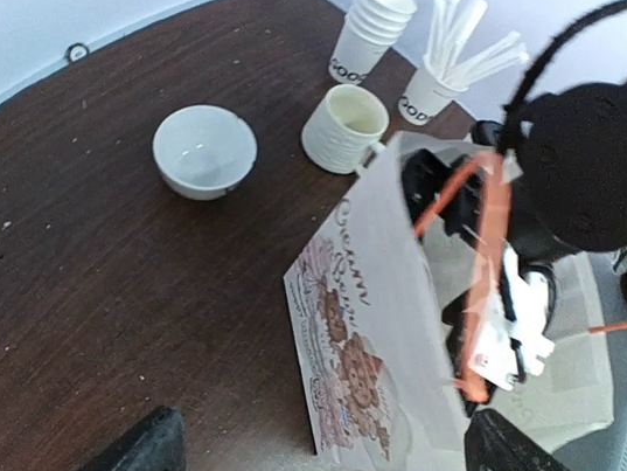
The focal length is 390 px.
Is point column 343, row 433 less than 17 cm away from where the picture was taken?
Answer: No
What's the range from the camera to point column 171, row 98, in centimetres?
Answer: 50.7
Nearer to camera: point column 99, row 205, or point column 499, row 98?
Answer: point column 99, row 205
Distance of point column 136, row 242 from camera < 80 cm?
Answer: Yes
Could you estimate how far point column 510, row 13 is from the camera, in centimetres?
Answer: 60.6
